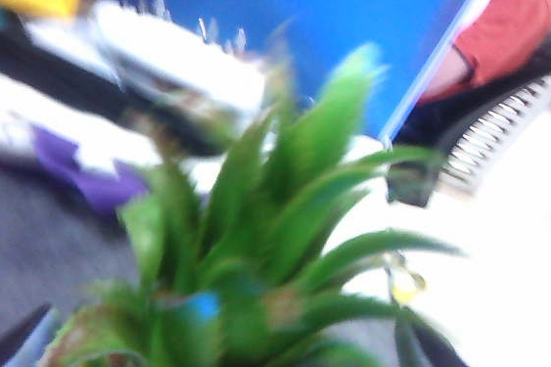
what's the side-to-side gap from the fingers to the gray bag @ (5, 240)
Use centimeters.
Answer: Roughly 14.6cm to the left for the gray bag @ (5, 240).
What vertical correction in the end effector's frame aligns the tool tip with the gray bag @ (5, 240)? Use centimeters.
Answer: The up/down move of the end effector in its own frame that lines it up with the gray bag @ (5, 240) is 10.3cm down.
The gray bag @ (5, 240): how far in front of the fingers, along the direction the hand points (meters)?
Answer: It's 0.133m.
